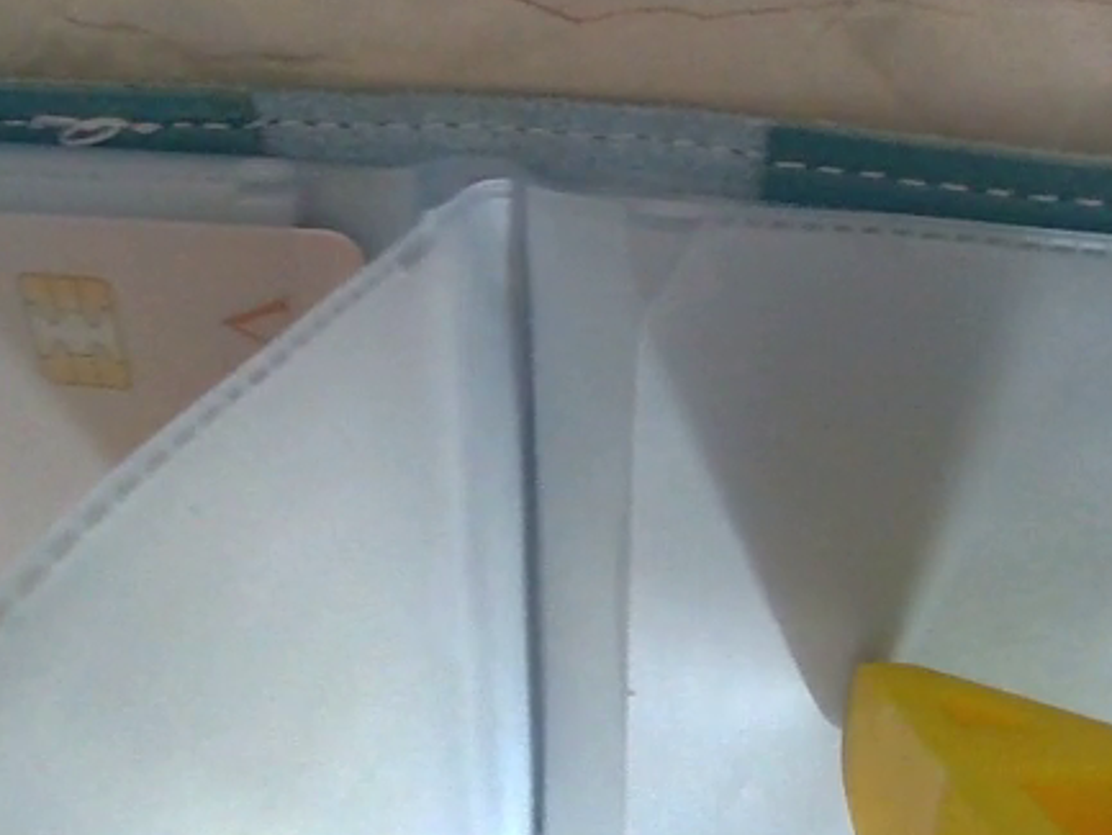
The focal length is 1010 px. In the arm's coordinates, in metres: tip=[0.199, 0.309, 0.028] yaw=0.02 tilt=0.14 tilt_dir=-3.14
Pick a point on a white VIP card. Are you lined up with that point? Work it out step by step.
White VIP card: pixel (1, 353)
Spot straight below the gripper: (601, 647)
Error right in the picture ≈ -0.060 m
Error up in the picture ≈ 0.028 m
Picture right, in the arm's axes = (cos(yaw), sin(yaw)) = (cos(0.02), sin(0.02)) = (1.000, 0.020)
Picture up, in the arm's axes = (-sin(yaw), cos(yaw)) = (-0.020, 1.000)
Move = error right × picture right + error up × picture up = -0.060 × (1.000, 0.020) + 0.028 × (-0.020, 1.000) = (-0.061, 0.027) m
Goal = tip + move = (0.199, 0.309) + (-0.061, 0.027) = (0.138, 0.336) m
Distance to move = √((-0.061)² + 0.027²) = 0.067 m
Lined up (within 0.02 m)? 0.067 ≥ 0.02, so no
